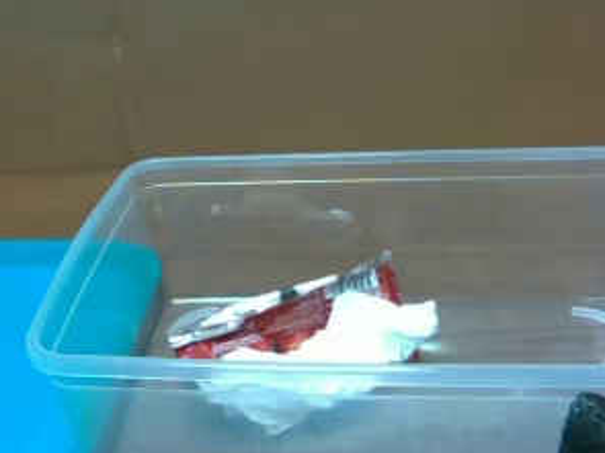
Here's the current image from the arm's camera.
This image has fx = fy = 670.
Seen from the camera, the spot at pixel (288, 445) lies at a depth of 27.2 centimetres.
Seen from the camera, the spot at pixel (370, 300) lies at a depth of 38.0 centimetres.
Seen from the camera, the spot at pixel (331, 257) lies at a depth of 42.2 centimetres.
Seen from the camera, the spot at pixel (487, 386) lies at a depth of 24.2 centimetres.
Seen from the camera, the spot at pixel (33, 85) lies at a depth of 59.3 centimetres.
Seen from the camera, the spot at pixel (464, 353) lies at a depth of 39.1 centimetres.
